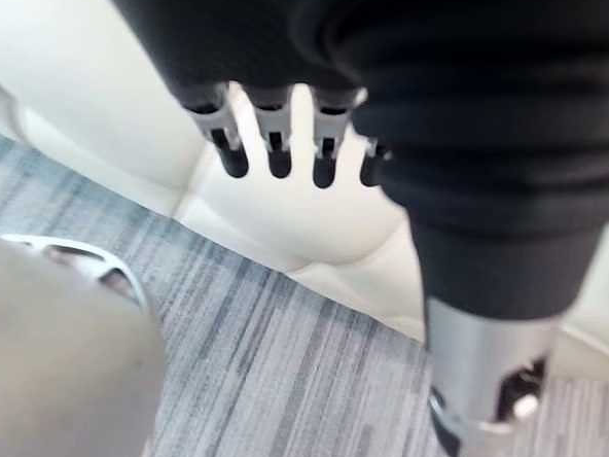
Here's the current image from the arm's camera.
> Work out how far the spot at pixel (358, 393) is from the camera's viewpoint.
approx. 68.6 centimeters
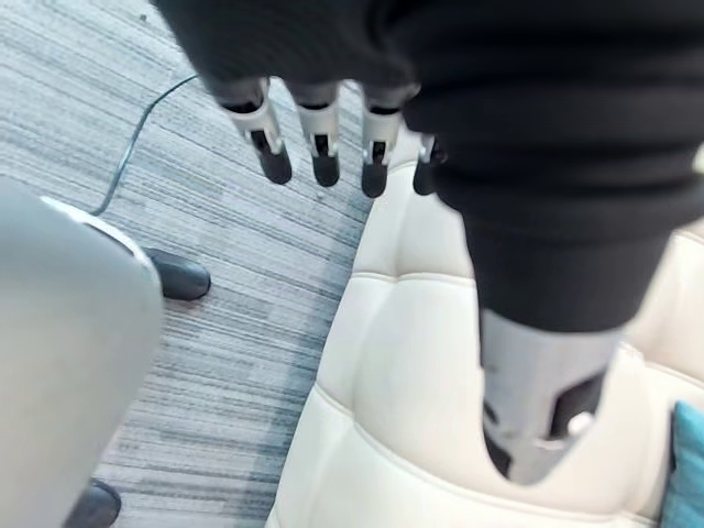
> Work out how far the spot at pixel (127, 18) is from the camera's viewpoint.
approx. 50.0 centimeters
